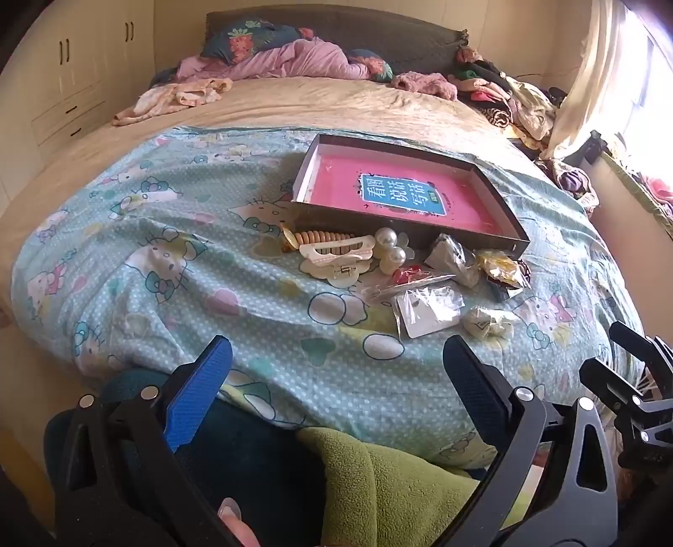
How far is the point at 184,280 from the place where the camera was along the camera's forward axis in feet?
0.71

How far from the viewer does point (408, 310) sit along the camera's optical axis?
218 millimetres

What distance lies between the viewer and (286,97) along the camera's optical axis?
75.0cm

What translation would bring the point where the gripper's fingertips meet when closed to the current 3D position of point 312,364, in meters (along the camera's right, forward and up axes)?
(-0.019, 0.069, -0.043)

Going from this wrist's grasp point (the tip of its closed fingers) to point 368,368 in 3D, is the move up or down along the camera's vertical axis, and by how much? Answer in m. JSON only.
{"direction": "down", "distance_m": 0.047}

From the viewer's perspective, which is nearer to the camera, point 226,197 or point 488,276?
point 488,276

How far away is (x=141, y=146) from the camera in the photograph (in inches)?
15.91

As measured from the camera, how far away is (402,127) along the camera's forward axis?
0.62 m

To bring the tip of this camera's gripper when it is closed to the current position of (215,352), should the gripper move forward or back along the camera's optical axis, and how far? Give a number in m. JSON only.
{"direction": "back", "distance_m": 0.039}

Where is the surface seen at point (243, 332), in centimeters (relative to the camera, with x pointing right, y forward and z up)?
(-7.9, 20.5, -5.4)

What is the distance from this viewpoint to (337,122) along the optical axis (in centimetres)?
57.5

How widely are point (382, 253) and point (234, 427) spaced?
0.674ft

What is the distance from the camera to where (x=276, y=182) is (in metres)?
0.34

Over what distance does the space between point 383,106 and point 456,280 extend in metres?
0.81

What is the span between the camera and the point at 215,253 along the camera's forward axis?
23.6cm

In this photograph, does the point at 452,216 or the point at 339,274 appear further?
the point at 452,216

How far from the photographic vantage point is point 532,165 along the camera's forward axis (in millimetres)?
668

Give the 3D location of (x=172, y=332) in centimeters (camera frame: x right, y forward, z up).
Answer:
(-14.6, 19.3, -5.7)

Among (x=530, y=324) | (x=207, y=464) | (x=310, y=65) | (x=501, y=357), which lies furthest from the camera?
(x=310, y=65)

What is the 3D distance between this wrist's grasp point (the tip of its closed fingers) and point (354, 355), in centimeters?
8.1

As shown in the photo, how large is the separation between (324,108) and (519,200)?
0.58 metres

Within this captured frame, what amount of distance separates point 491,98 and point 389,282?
1771 millimetres

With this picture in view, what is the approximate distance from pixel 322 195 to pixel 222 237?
141 mm

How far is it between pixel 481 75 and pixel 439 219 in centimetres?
178.7

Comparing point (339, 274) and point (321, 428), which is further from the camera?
point (339, 274)

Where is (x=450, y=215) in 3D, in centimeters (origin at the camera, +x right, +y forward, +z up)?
(16.2, 33.7, 7.5)

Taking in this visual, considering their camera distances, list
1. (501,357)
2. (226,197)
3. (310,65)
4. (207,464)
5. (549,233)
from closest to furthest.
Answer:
(207,464)
(501,357)
(226,197)
(549,233)
(310,65)
